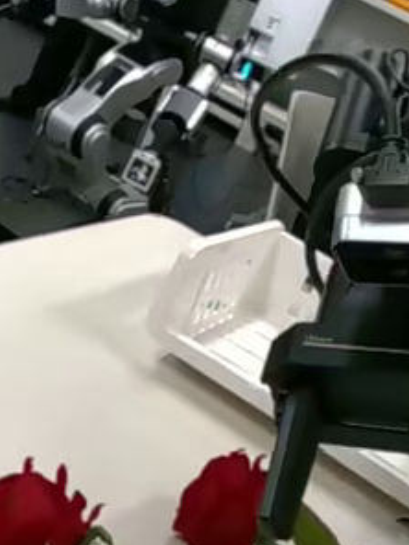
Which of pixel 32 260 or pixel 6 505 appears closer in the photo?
pixel 6 505

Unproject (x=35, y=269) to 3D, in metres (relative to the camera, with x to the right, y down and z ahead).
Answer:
(-0.185, -0.002, 0.812)

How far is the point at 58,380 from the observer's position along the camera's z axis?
63.5 cm

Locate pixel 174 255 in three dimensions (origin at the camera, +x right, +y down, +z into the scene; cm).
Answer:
(-4.1, -2.3, 101.8)

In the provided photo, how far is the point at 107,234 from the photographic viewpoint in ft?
3.242

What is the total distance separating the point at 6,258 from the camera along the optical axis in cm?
80.5

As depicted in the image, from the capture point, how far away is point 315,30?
9.655 ft

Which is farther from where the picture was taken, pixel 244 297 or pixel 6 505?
pixel 244 297

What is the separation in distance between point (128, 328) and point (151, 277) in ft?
0.519

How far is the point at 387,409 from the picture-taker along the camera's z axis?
0.294m

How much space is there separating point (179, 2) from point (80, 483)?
6.173 feet

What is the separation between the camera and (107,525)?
49.5 centimetres

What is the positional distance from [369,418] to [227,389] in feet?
1.451

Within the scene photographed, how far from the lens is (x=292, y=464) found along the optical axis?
27.8cm

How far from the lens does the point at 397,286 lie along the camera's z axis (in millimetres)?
286

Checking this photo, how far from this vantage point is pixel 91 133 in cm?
214.1

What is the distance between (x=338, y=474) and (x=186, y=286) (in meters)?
0.238

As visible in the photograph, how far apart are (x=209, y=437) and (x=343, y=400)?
1.201 feet

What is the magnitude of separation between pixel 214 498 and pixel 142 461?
11.0cm

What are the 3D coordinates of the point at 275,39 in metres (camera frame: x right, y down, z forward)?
(0.291, -0.942, 3.004)
